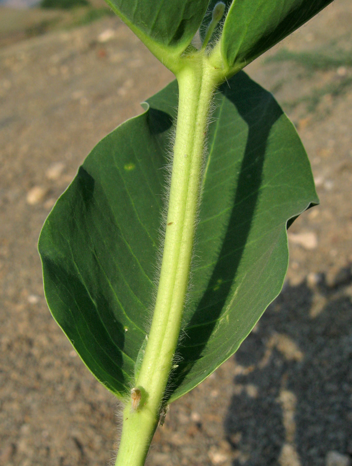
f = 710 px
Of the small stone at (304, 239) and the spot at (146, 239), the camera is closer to the spot at (146, 239).
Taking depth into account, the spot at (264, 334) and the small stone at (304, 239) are 14 centimeters apart.
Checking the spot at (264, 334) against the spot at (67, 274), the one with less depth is the spot at (67, 274).
